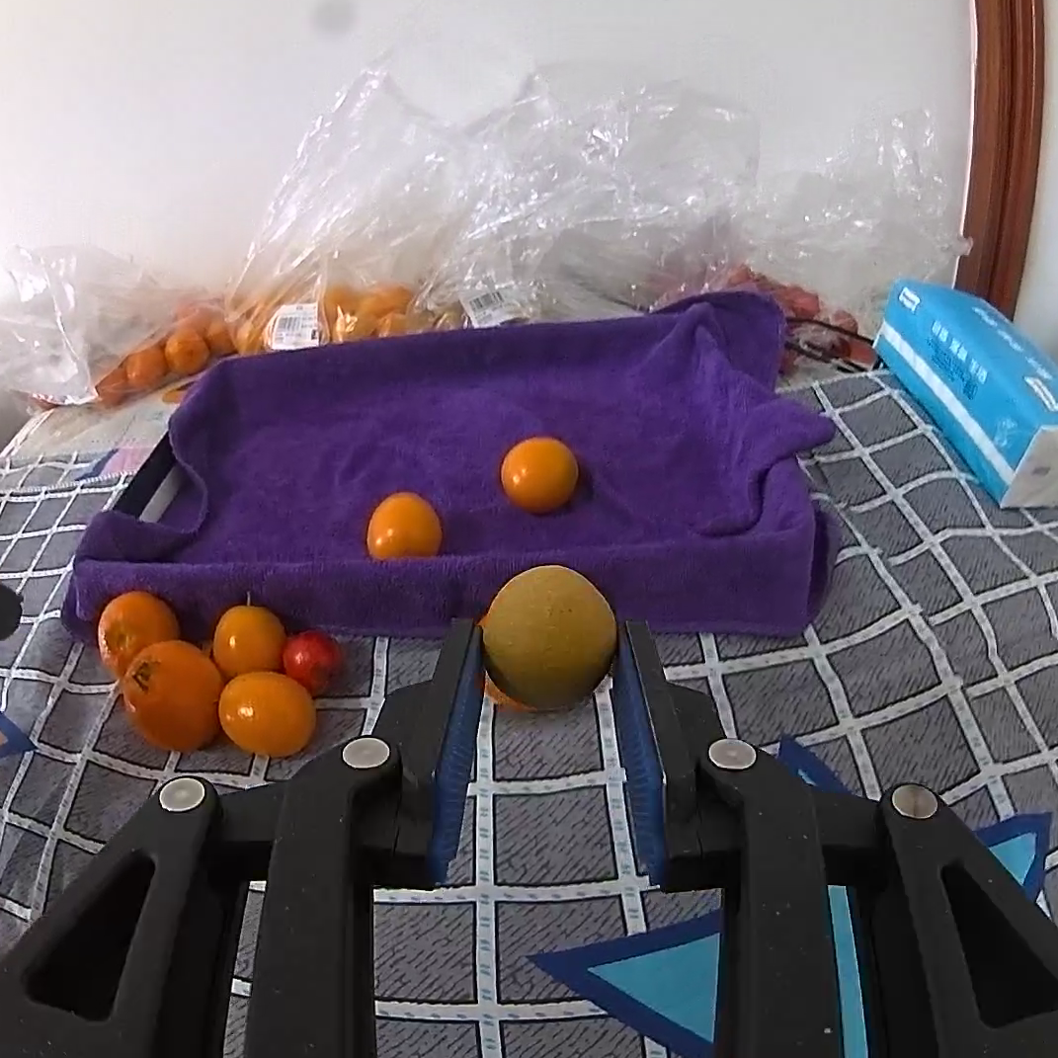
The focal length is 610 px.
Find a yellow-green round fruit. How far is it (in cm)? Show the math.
Position in the image: (549, 636)
Endpoints: (545, 566), (553, 711)
Span in the image = √((553 − 545)² + (711 − 566)²) = 145 px
Actual span ≈ 2.8 cm
Depth = focal length × actual span ÷ span in the image = 610 × 2.8 ÷ 145 = 11.8 cm
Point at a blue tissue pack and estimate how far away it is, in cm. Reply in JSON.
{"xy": [992, 394], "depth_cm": 25.2}
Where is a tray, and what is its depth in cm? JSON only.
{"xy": [439, 414], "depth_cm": 35.7}
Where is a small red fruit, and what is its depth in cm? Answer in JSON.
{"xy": [312, 660], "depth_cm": 20.5}
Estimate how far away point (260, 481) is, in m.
0.32
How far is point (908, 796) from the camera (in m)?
0.06
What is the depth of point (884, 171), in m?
0.38
